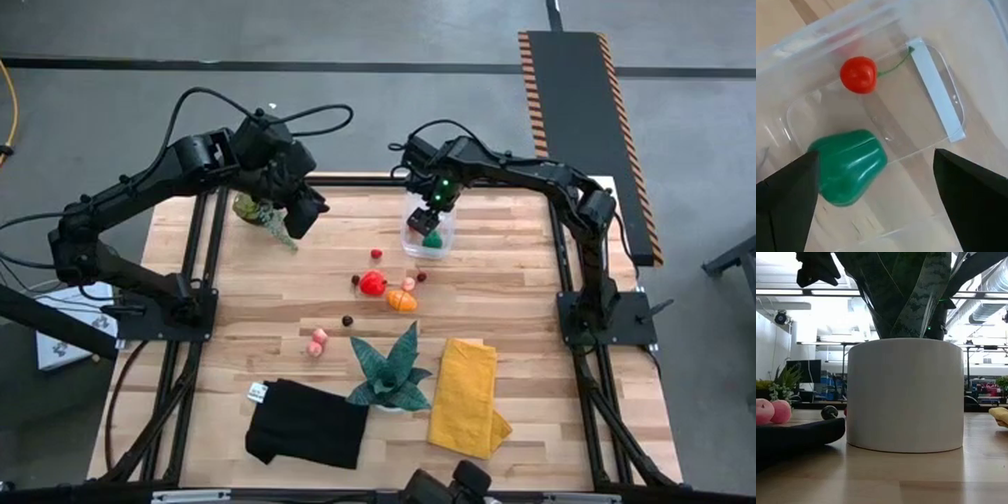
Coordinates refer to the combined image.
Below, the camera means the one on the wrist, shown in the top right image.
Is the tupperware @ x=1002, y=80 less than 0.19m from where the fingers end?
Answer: yes
